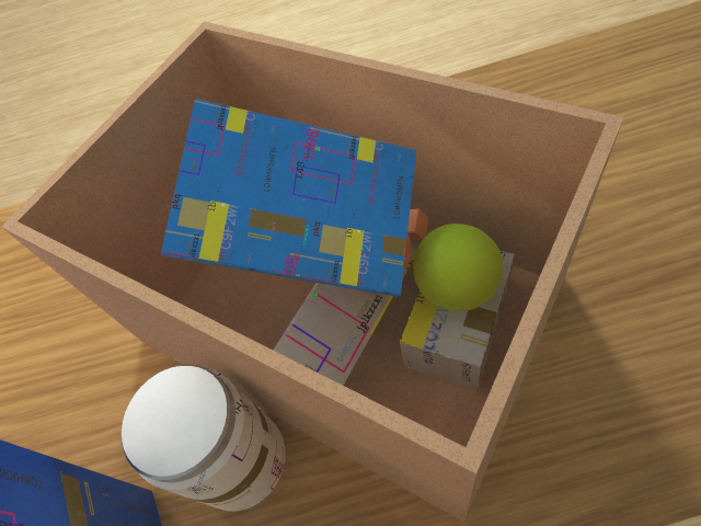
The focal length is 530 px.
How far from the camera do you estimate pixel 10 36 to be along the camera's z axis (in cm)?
214.5

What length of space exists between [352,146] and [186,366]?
21.3 cm

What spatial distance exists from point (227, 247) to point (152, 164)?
0.17m

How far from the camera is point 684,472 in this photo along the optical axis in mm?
437

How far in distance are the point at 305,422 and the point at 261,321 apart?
0.534 feet

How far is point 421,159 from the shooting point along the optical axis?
49.2 cm

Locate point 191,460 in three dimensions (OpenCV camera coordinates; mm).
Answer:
(-109, 135, 359)

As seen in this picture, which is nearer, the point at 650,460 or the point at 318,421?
the point at 318,421

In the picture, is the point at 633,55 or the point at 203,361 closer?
the point at 203,361

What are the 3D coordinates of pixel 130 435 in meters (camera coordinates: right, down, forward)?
(-0.156, 0.123, 0.376)

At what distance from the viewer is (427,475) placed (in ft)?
1.10

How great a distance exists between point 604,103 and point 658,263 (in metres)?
0.24

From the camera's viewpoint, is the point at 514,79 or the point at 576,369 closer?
the point at 576,369

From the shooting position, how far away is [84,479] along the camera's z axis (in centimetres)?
39.7

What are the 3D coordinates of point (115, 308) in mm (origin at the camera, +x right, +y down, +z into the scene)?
(-203, 39, 456)

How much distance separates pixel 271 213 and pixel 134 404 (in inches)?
6.82

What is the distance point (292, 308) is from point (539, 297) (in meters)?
0.32

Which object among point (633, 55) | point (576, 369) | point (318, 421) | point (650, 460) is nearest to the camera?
point (318, 421)

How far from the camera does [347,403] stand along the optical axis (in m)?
0.29

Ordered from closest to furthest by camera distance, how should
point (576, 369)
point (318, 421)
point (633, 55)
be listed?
point (318, 421) < point (576, 369) < point (633, 55)

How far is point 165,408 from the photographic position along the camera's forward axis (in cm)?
38.2

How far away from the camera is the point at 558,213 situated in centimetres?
45.8

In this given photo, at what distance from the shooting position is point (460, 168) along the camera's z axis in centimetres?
47.4
